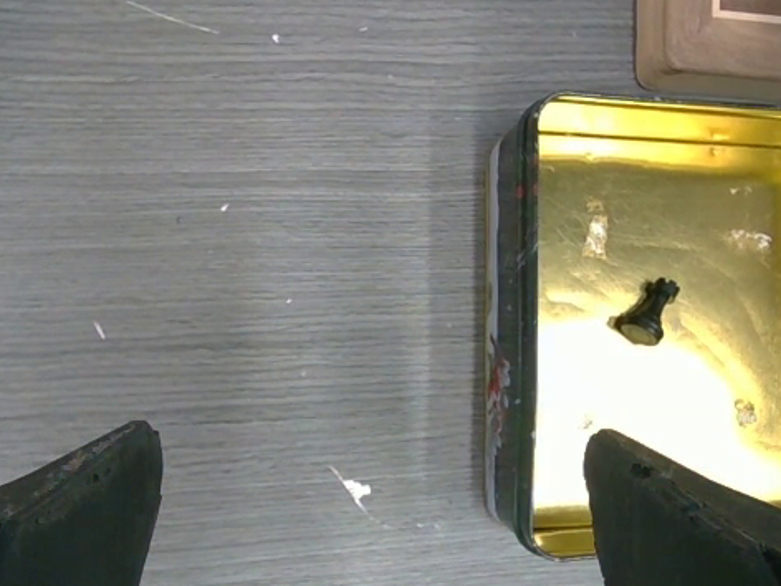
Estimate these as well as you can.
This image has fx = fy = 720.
Which one is closer to the fingertips here, the black pawn located at <637, 323> or the gold tin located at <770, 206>?
The black pawn.

How far off is the board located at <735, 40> from whoever took this picture? Give it in millimetres.
293 mm.

Is the board leftward or rightward of the gripper?
Right.

